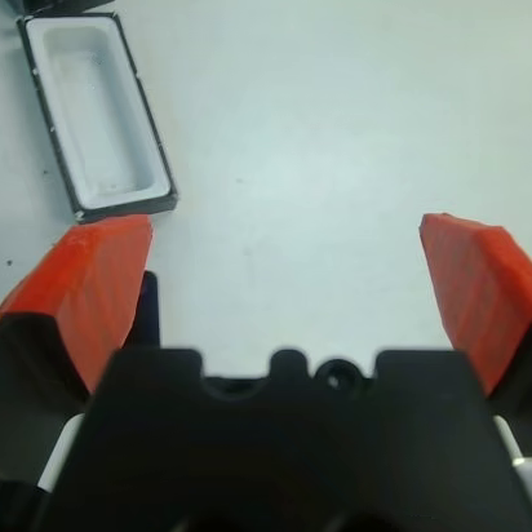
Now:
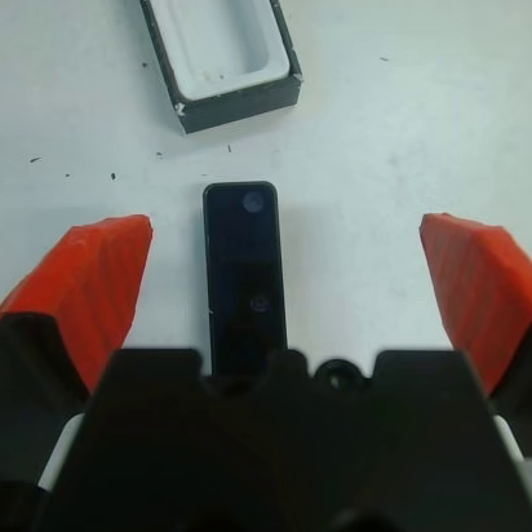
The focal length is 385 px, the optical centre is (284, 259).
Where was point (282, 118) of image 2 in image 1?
[161, 220]
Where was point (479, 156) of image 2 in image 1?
[304, 253]
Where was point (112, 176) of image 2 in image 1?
[9, 262]
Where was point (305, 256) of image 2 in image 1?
[178, 327]
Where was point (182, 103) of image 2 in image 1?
[82, 211]
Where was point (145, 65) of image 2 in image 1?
[45, 172]
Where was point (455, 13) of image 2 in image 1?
[287, 155]
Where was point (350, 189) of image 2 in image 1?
[214, 275]
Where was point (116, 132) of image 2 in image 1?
[14, 226]
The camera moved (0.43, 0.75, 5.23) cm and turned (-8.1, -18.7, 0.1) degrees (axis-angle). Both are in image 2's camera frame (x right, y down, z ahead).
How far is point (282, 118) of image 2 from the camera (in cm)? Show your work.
In image 1: (161, 220)
Lens distortion: small
Without the rotation = (161, 220) rotated by (8.1, 18.7, -0.1) degrees = (289, 167)
Disparity in y = 167 - 118 = 49 px
Pixels from centre = 167 - 259 = -92 px
Depth = (focal length * move down - pixels from centre * move ahead) / disparity = (385 * 0.75 - (-92) * 5.23) / 49 = (288.75 - (-481.16)) / 49 = 769.91 / 49 = 15.7 cm
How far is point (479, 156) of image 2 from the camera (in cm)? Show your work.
In image 1: (304, 253)
Lens distortion: small
Without the rotation = (304, 253) rotated by (8.1, 18.7, -0.1) degrees = (438, 195)
Disparity in x = 438 - 479 = -41 px
Pixels from centre = 438 - 284 = 154 px
Depth = (focal length * move right - pixels from centre * move ahead) / disparity = (385 * 0.43 - 154 * 5.23) / (-41) = (165.55 - 805.42) / (-41) = -639.87 / (-41) = 15.6 cm
